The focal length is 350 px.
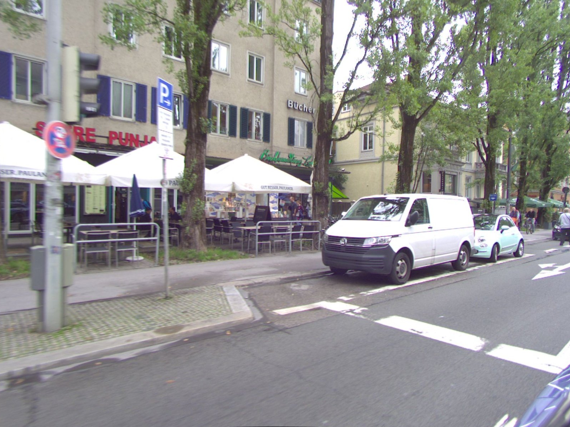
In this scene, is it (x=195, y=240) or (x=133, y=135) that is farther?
(x=133, y=135)

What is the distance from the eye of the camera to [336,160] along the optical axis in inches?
1336

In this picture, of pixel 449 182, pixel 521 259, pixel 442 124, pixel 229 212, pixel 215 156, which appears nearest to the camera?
pixel 521 259

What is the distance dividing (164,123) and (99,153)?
10.5 meters

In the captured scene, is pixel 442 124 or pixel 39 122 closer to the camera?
pixel 39 122

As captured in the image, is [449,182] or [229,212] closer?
[229,212]

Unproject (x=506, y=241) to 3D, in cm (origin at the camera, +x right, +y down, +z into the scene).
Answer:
(709, 86, 1152)

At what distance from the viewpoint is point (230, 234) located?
40.8 ft

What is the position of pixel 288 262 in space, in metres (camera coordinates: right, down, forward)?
(0.10, 1.26, 9.43)

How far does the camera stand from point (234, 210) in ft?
61.2

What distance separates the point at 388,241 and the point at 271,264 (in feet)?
10.5

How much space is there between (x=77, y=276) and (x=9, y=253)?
145 inches

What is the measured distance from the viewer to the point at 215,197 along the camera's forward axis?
60.5ft

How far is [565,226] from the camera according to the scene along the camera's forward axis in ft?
57.5

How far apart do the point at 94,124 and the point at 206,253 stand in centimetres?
854

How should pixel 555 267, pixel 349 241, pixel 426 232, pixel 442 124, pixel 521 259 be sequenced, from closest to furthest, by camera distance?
pixel 349 241 → pixel 426 232 → pixel 555 267 → pixel 521 259 → pixel 442 124

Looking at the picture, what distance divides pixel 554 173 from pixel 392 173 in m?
16.7

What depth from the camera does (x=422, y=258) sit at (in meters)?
7.95

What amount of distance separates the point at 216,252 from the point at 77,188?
7.43 metres

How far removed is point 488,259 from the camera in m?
11.2

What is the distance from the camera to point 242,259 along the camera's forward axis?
9558 mm

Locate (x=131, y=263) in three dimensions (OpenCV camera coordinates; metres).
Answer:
(-3.78, 1.17, 8.62)

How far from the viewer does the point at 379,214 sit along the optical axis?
8.27 m
